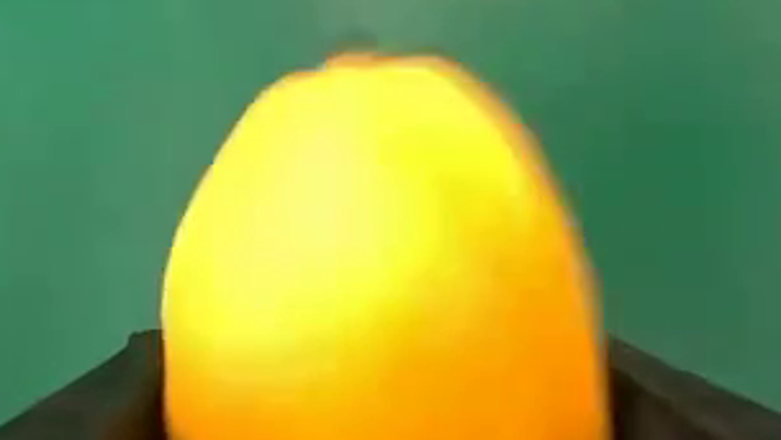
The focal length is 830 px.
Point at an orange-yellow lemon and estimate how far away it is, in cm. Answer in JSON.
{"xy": [389, 407], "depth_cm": 8.0}
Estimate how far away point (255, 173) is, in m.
0.092
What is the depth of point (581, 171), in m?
0.137
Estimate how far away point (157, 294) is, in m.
0.130
